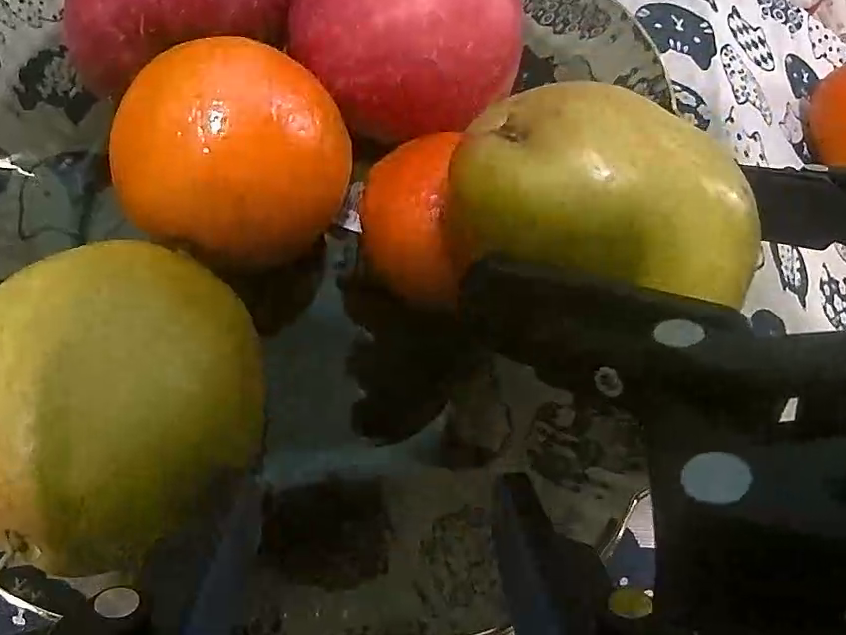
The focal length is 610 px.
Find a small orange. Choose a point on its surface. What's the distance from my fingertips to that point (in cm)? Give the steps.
Where the fingertips would meet: pixel (368, 487), depth ≈ 13.1 cm
Small orange: pixel (410, 218), depth ≈ 14.3 cm
Ahead = object depth - fingertip depth = 14.3 - 13.1 = 1.2 cm
Right of the fingertips ≈ 1.0 cm
Down from the fingertips ≈ -6.1 cm
Total distance = √(ahead² + right² + down²) = √(1.2² + 1.0² + (-6.1)²) = 6.3 cm
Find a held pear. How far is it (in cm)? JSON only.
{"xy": [602, 194], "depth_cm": 9.9}
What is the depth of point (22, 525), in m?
0.092
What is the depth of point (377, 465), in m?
0.173
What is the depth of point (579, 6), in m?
0.181
